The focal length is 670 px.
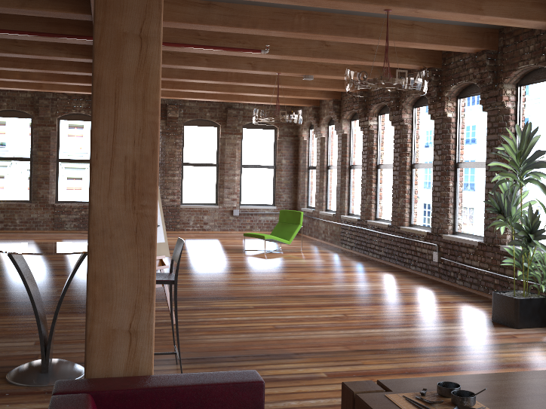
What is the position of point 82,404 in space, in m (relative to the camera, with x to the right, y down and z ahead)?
(-0.71, 0.75, 2.55)

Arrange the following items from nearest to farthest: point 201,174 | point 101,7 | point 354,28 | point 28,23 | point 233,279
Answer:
point 101,7, point 354,28, point 28,23, point 233,279, point 201,174

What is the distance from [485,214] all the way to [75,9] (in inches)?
217

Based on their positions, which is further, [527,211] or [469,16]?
[527,211]

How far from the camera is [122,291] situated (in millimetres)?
2940

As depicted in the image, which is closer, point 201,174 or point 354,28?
point 354,28

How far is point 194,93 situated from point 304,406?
438 inches

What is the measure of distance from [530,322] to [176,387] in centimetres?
497

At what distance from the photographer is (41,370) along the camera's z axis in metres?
4.70

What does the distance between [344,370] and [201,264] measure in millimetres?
6103

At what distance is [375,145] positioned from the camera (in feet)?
40.8

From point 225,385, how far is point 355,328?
3881 mm

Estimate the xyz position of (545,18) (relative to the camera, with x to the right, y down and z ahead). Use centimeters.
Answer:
(279, -191, 670)

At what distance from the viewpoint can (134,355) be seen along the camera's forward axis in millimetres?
2967

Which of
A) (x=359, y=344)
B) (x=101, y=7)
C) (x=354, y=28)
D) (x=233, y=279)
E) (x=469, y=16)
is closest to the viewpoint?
(x=101, y=7)

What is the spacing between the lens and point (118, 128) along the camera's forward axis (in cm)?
290

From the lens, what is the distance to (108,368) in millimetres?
2942

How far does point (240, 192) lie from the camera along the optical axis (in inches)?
673

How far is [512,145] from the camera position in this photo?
6578mm

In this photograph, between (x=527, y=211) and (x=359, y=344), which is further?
(x=527, y=211)

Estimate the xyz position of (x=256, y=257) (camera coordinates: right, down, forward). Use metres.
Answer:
(-0.30, 0.95, 11.97)

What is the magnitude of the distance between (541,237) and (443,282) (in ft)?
10.3

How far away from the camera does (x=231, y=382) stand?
2.85 metres
